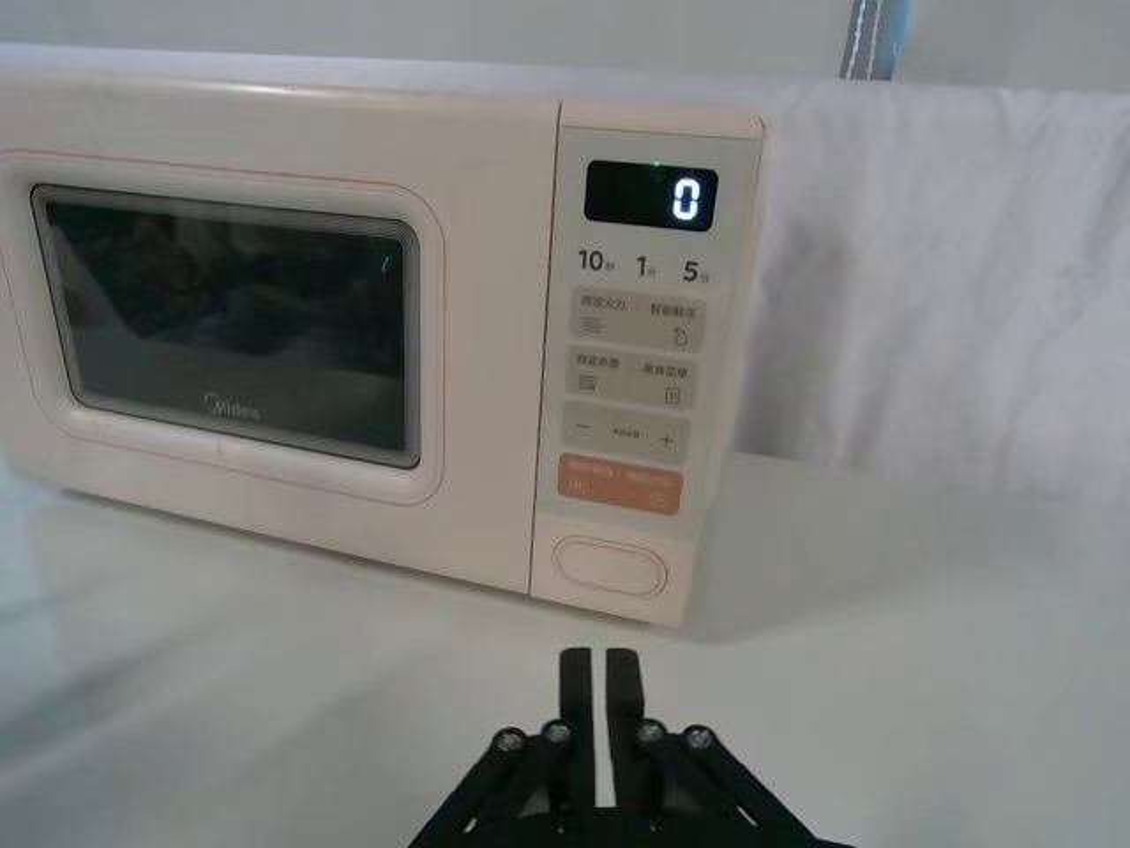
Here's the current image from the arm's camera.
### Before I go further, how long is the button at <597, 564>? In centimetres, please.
I'd say 5.8 centimetres.

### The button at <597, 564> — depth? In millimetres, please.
Roughly 346 millimetres from the viewpoint.

